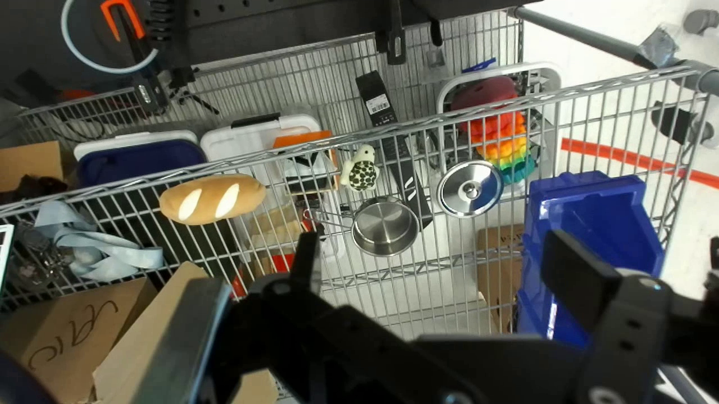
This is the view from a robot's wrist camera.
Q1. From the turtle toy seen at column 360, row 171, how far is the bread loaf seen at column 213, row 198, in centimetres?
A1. 19.3 centimetres

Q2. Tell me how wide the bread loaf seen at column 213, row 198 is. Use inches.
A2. 2.3 inches

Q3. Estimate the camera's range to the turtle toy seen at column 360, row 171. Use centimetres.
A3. 54.8 centimetres

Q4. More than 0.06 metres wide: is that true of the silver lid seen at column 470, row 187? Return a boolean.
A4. true

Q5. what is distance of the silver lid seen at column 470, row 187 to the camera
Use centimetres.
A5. 61.6 centimetres

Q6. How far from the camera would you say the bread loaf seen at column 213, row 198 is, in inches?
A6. 20.8 inches

